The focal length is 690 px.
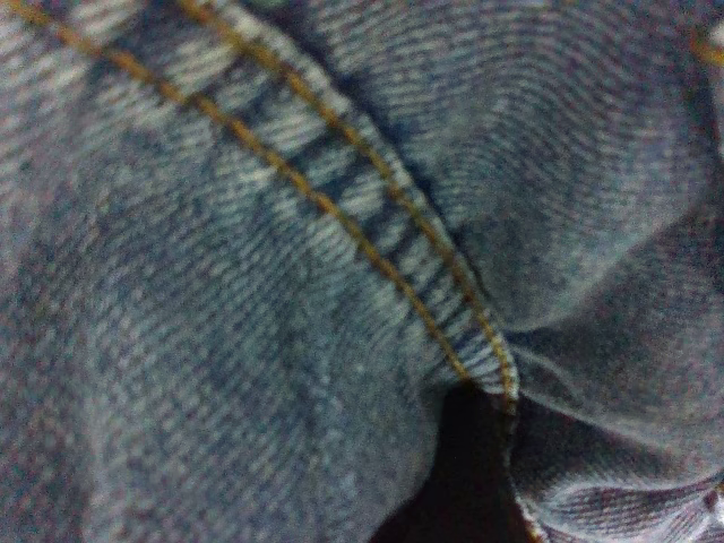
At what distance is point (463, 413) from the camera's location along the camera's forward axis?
0.364ft

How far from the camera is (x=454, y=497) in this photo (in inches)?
3.47

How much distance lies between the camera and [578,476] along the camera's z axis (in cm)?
11.7
